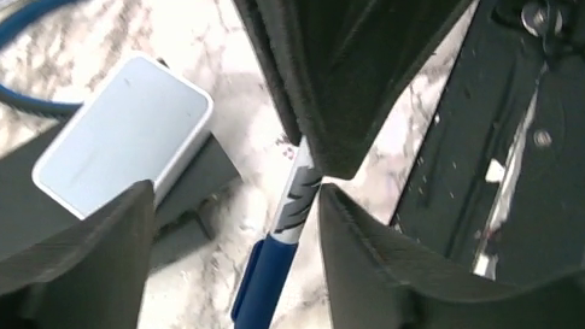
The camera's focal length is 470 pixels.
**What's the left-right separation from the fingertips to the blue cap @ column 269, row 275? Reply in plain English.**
The TCP must translate sideways to align with the blue cap @ column 269, row 275, by 0.011 m to the right.

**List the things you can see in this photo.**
A blue and white pen, a white block on something black, a blue cable, dark gripper parts and a black object on the right, with a marbled surface beneath.

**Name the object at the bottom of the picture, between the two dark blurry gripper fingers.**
a blue and white pen

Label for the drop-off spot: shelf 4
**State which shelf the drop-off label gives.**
shelf 4

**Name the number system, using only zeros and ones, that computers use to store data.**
binary

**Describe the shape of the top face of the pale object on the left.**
It is a rectangle with rounded corners.

